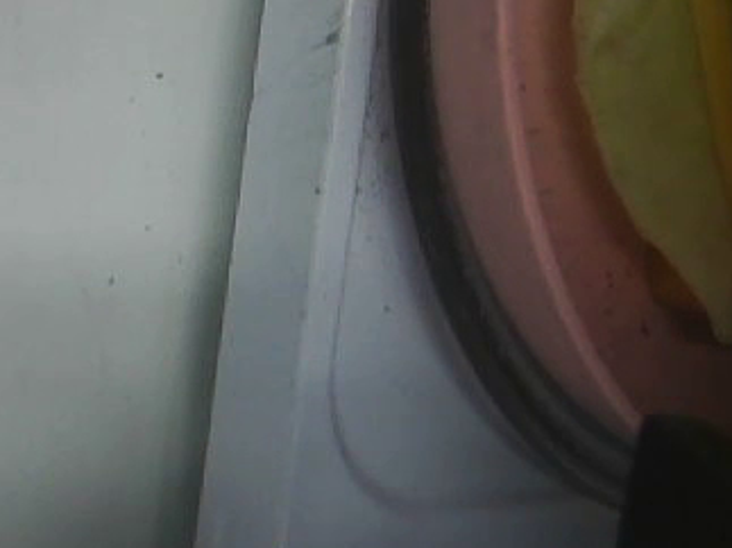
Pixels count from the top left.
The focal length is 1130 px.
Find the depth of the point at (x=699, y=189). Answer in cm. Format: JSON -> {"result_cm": 24.5}
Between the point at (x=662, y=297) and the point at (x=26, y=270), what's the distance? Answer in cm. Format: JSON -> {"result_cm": 13.6}
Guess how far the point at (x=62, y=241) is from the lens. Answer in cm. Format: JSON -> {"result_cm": 22.7}
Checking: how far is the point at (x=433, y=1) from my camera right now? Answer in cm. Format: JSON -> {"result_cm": 21.4}
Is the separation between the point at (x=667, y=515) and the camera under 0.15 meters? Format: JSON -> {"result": true}
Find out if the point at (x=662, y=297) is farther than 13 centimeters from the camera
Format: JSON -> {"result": true}
